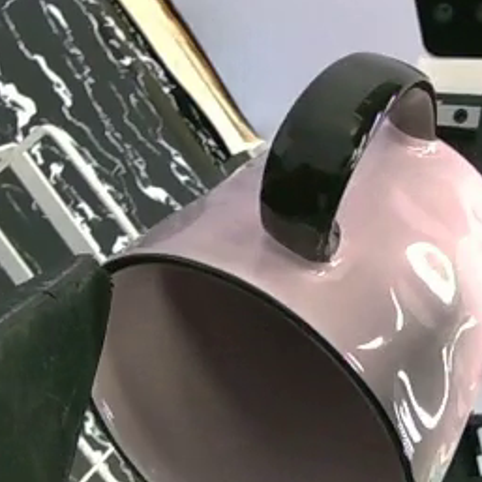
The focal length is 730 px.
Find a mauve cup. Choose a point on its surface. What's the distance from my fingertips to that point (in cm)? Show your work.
Where the fingertips would meet: at (325, 274), depth ≈ 14.9 cm
Mauve cup: at (291, 368), depth ≈ 18.3 cm
Ahead = object depth - fingertip depth = 18.3 - 14.9 = 3.4 cm
Right of the fingertips ≈ -0.9 cm
Down from the fingertips ≈ 2.8 cm
Total distance = sqrt(ahead^2 + right^2 + down^2) = sqrt(3.4^2 + (-0.9)^2 + 2.8^2) = 4.5 cm
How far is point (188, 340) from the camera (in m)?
0.173
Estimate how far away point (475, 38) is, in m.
0.289
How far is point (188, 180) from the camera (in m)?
0.693
